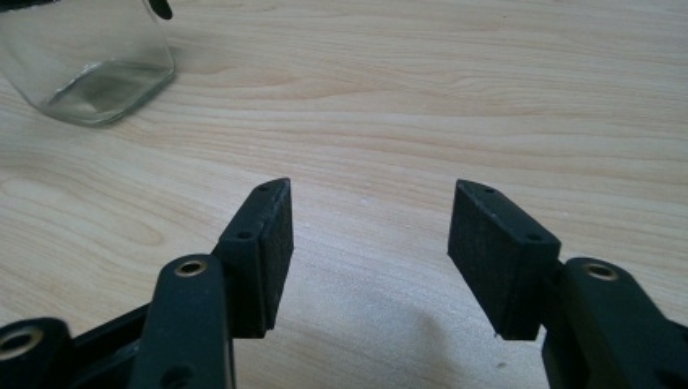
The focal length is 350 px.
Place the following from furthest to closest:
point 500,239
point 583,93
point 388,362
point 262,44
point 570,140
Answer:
point 262,44 → point 583,93 → point 570,140 → point 388,362 → point 500,239

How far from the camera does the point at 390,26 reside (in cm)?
26.8

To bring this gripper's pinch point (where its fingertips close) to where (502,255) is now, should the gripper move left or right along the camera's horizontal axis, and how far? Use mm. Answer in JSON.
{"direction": "right", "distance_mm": 25}

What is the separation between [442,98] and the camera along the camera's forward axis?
207 mm

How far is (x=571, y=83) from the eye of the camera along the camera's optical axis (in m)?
0.211

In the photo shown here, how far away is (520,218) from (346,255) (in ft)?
0.254

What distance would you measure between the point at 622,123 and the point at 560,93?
3.6cm

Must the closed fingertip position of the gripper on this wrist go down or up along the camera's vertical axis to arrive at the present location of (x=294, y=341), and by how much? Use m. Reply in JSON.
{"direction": "down", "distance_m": 0.045}

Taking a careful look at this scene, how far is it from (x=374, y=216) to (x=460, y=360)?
2.54 inches

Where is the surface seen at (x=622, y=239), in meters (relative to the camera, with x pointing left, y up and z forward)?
(-0.113, -0.018, 0.142)

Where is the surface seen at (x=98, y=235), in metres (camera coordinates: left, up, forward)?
(0.108, -0.018, 0.154)

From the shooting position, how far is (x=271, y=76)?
9.06 inches

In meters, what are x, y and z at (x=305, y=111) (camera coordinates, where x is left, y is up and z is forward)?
(0.022, 0.048, 0.204)

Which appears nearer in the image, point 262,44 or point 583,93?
point 583,93

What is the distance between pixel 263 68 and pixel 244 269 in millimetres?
196

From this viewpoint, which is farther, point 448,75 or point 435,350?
point 448,75

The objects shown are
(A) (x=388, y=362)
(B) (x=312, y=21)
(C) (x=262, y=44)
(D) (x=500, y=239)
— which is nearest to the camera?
(D) (x=500, y=239)

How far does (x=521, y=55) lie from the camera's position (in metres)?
0.232

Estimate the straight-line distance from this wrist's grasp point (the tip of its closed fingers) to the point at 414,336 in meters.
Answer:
0.046

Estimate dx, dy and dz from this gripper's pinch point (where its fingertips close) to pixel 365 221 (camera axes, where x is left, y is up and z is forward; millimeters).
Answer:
(-1, -5, 41)

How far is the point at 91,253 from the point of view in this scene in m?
0.149

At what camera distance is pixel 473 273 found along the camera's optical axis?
88 mm

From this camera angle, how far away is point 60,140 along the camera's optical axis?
199mm

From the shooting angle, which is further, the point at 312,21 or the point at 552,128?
the point at 312,21

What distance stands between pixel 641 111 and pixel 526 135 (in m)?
0.071

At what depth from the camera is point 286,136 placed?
19.1 centimetres

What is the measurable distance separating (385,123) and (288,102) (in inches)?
2.38
